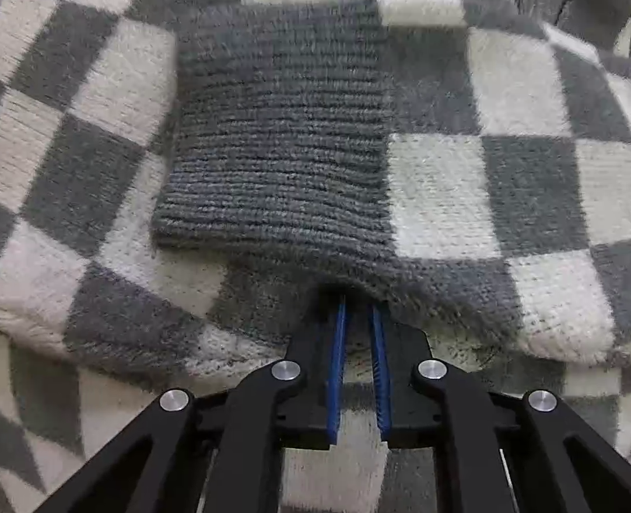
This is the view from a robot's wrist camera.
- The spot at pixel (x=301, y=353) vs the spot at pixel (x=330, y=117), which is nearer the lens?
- the spot at pixel (x=301, y=353)
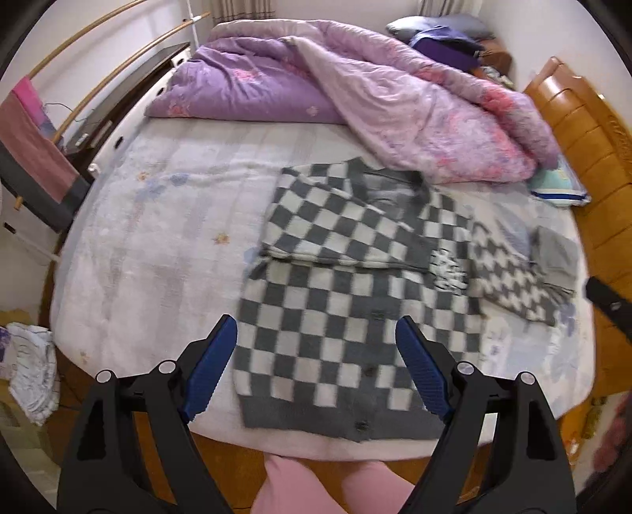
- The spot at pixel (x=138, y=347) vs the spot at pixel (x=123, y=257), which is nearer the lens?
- the spot at pixel (x=138, y=347)
